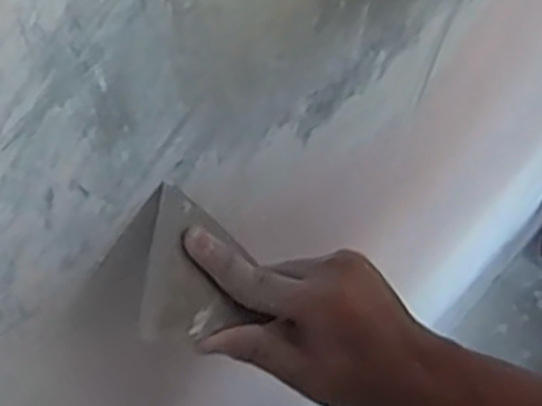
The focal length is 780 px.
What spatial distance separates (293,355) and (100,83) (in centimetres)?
17.4

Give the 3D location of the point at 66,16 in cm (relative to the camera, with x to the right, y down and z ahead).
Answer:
(-6.5, -5.9, 24.5)

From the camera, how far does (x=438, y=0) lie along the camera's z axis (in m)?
0.470

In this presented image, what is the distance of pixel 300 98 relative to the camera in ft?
1.350

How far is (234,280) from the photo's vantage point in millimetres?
371

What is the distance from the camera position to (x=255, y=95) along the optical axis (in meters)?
0.373

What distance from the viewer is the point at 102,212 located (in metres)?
0.333

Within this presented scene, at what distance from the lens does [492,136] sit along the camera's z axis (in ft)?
3.431

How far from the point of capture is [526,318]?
5.496ft

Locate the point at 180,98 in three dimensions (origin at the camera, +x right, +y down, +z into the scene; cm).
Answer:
(-3.8, -4.4, 32.3)

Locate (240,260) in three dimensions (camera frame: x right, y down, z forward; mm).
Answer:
(-15, 27, 377)

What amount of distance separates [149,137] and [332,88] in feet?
0.465

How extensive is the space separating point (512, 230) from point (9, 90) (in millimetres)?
1194

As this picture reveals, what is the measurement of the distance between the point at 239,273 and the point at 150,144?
0.080 meters

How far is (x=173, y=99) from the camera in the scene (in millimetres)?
321

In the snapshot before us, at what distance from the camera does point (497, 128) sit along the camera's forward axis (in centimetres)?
104.2
